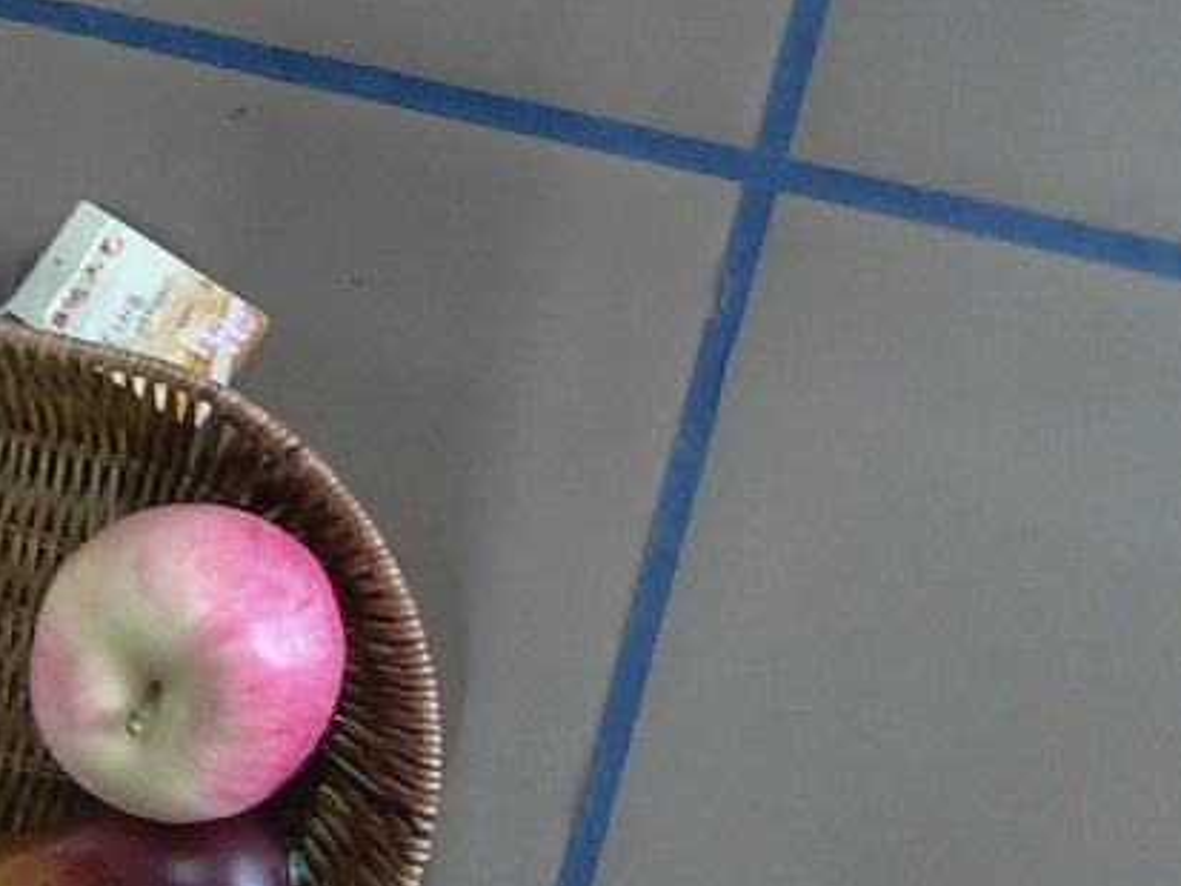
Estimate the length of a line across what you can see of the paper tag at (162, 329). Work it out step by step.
Actual size ≈ 7.1 cm
Endpoints: (42, 255), (232, 373)
Size in pixels = √((232 − 42)² + (373 − 255)²) = 224 px
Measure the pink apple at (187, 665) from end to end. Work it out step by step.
Actual size ≈ 7.9 cm
Endpoints: (187, 504), (187, 818)
Size in pixels = 818 − 504 = 314 px
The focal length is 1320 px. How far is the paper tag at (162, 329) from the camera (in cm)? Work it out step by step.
Depth = focal length × actual size ÷ size in pixels = 1320 × 7.1 ÷ 224 = 41.8 cm
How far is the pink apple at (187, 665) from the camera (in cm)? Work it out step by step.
Depth = focal length × actual size ÷ size in pixels = 1320 × 7.9 ÷ 314 = 33.2 cm
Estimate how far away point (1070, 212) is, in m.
0.375
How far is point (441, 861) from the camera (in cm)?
40.4
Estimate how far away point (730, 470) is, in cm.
39.0
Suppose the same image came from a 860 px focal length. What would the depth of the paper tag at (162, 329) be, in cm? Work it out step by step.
Depth = focal length × actual size ÷ size in pixels = 860 × 7.1 ÷ 224 = 27.3 cm
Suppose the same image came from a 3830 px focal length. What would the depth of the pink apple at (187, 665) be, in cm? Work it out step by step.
Depth = focal length × actual size ÷ size in pixels = 3830 × 7.9 ÷ 314 = 96.4 cm
